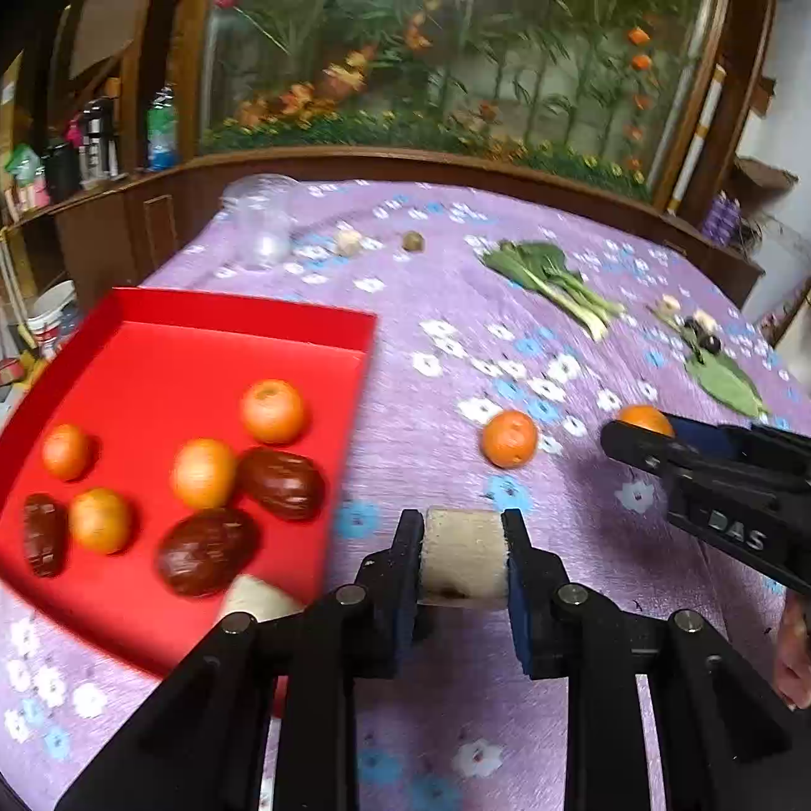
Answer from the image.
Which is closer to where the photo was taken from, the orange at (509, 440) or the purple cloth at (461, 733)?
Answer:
purple cloth
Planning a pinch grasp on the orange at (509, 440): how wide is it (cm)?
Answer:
3.3
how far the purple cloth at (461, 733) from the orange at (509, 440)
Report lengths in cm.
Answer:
14.9
